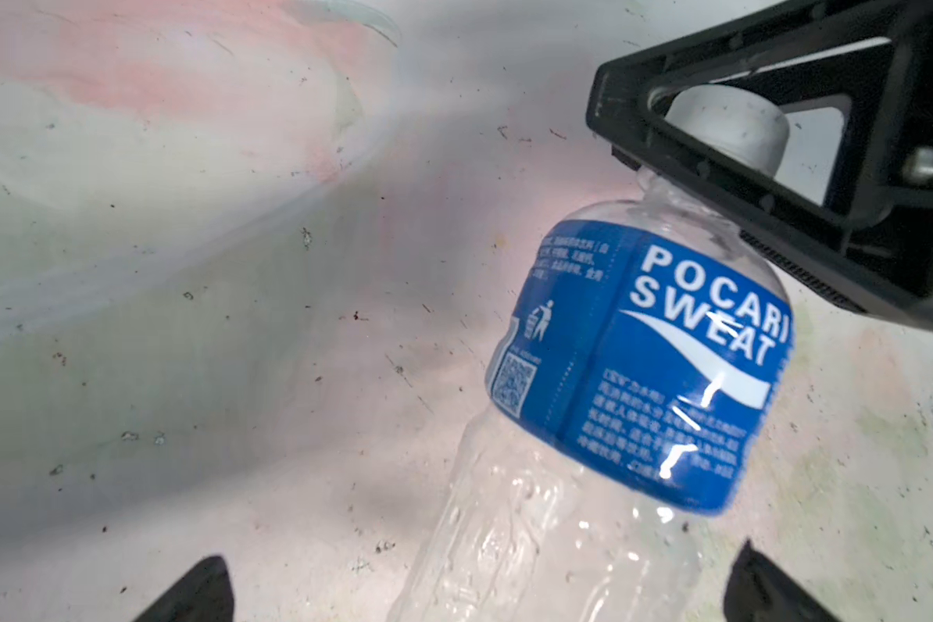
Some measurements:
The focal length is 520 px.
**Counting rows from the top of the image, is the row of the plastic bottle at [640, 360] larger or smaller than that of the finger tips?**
smaller

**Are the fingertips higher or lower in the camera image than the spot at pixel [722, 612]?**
higher

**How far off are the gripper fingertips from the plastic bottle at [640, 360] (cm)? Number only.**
4.8

